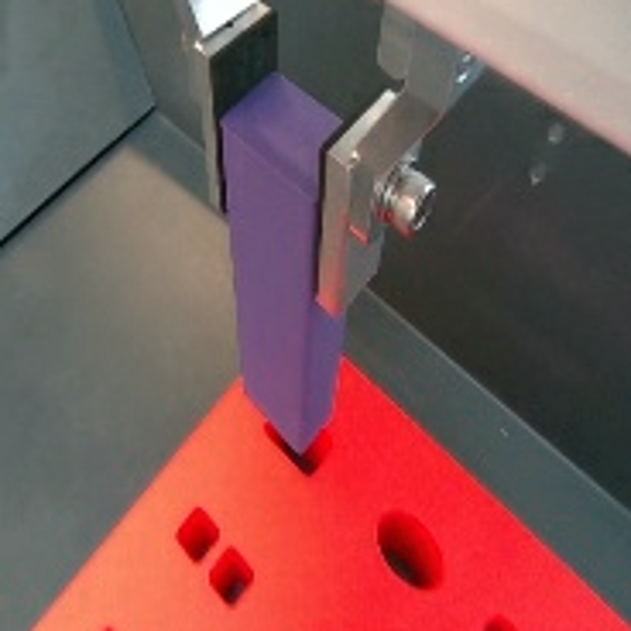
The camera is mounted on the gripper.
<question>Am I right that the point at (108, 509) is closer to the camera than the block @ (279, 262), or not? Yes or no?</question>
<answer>no</answer>
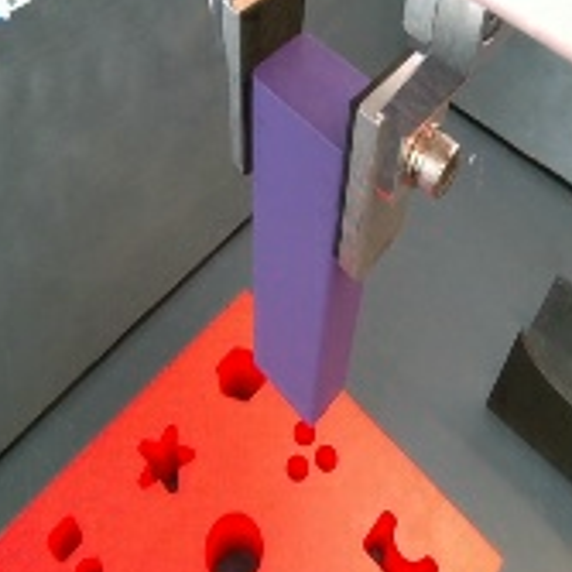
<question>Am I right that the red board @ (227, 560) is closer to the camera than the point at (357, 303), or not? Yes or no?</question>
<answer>no</answer>
